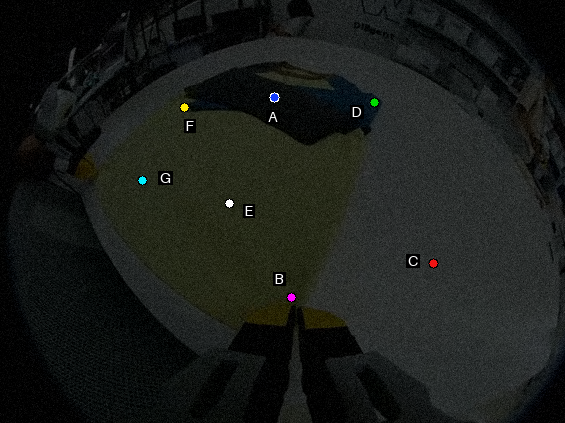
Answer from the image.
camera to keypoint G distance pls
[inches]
6.4 inches
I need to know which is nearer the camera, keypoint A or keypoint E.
keypoint E
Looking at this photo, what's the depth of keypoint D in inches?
9.4 inches
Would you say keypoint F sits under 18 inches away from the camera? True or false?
true
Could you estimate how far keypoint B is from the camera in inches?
4.7 inches
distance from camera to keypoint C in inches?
5.3 inches
